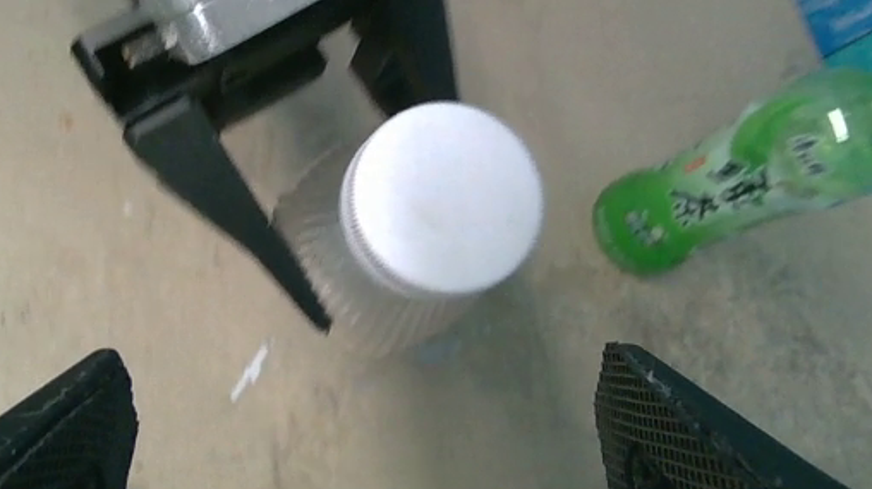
If a cord tied at the lens exactly reached the green bottle at column 823, row 144, would it be too short for the white cap at column 442, row 196? -> no
From the camera's view, would pushing the white cap at column 442, row 196 on its left side make it slide toward the green bottle at column 823, row 144? -> yes
Should the photographer's focus distance for the white cap at column 442, row 196 be set farther or nearer compared with that for the small white scrap at column 249, row 376? -> nearer
Turn the image a quarter turn anticlockwise: which of the small white scrap at column 249, row 376 or the green bottle at column 823, row 144 is then nearer the left-hand edge? -> the green bottle
If you scanned the image starting at its left edge, which would you reach last, the small white scrap at column 249, row 376 or the white cap at column 442, row 196? -> the white cap
If this photo were flipped horizontally, left to right, would the green bottle at column 823, row 144 be on the left or right side of the small white scrap at column 249, row 376? -> left
